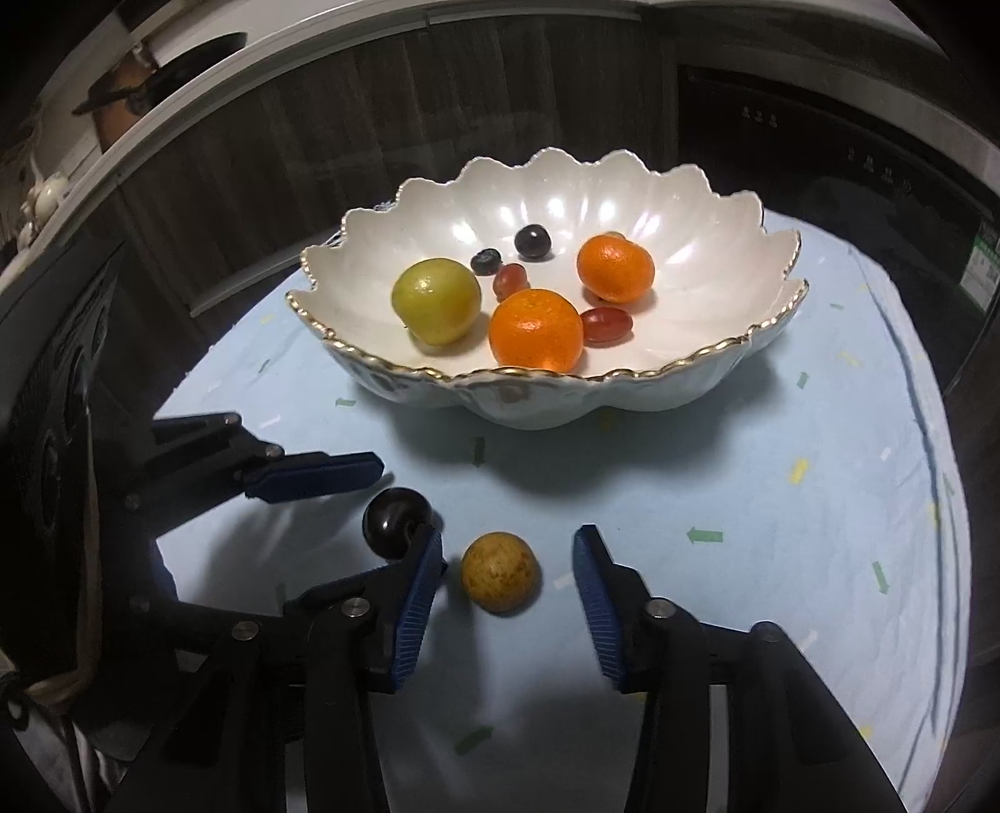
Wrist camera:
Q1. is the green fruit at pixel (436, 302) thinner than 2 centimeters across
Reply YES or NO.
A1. NO

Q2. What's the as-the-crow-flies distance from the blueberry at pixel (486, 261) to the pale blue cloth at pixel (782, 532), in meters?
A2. 0.234 meters

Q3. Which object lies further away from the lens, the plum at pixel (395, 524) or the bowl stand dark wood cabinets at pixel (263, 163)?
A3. the bowl stand dark wood cabinets

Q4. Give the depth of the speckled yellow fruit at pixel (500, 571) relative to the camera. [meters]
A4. 0.115 meters

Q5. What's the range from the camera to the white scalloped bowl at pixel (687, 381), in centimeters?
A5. 10.8 centimeters

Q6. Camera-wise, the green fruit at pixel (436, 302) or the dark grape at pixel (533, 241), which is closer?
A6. the green fruit

